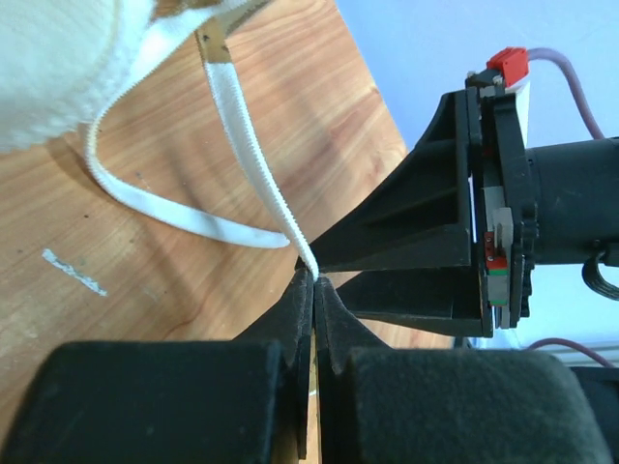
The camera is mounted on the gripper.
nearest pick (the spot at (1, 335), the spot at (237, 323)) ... The spot at (1, 335).
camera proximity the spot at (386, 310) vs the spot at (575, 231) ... The spot at (575, 231).
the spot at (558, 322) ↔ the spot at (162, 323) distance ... 66 cm.
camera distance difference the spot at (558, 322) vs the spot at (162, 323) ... 46 cm.
